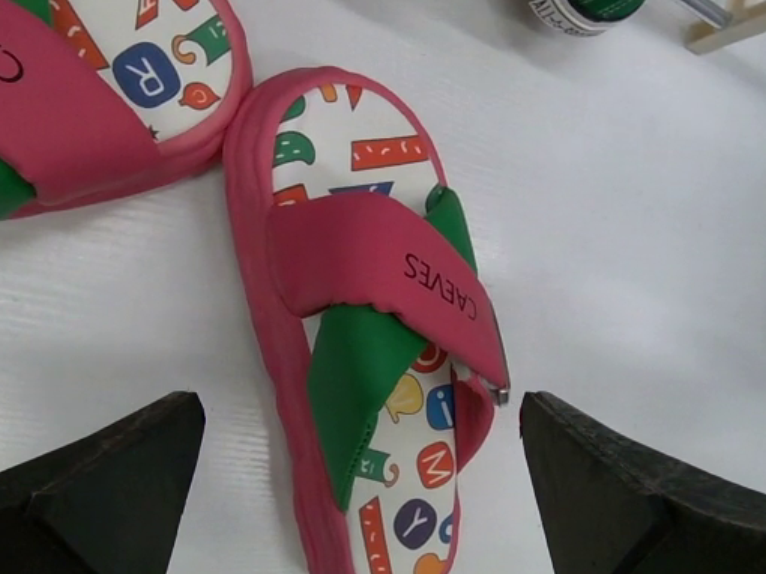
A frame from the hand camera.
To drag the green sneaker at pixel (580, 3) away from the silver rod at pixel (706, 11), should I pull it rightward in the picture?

No

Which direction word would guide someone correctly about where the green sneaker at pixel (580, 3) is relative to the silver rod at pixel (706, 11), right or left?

Left

